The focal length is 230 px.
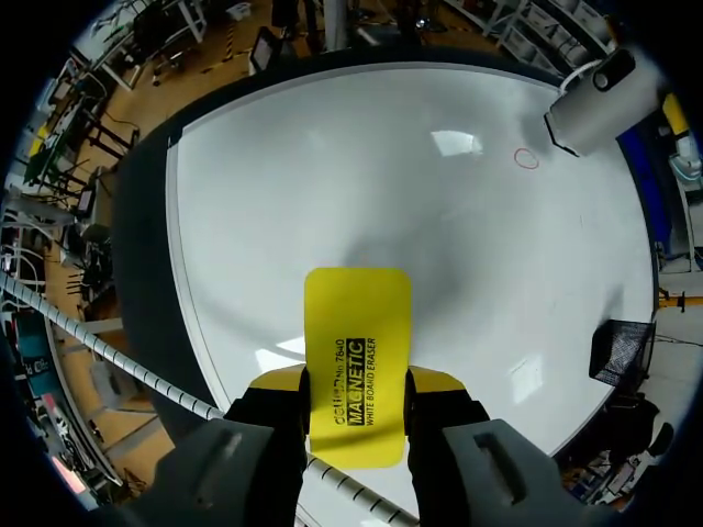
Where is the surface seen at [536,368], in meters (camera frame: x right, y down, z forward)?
(0.188, 0.105, 0.172)

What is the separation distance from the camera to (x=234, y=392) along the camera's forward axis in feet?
0.532

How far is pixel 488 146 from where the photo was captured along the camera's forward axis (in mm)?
184

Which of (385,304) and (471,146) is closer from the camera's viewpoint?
(385,304)

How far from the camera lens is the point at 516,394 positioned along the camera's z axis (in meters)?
0.170

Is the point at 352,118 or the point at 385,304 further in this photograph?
the point at 352,118

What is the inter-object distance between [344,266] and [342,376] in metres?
0.094

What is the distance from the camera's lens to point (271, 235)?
17.1 cm

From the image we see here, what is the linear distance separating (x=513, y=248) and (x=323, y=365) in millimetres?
189

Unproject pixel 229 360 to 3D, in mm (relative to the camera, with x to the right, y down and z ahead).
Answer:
(-109, 78, 164)

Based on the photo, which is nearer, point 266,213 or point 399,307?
point 399,307

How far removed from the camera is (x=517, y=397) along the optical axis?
0.556 ft

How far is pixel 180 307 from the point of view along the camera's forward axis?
0.165m

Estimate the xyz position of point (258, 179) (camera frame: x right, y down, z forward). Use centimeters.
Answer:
(-8.4, -7.6, 17.4)

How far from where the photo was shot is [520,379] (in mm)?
171

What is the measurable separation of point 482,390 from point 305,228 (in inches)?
8.29

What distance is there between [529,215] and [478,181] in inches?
2.67

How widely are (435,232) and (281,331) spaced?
0.143m

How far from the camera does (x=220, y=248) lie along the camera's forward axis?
0.555 ft

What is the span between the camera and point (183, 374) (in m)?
0.161

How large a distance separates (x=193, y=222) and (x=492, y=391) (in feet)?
1.046
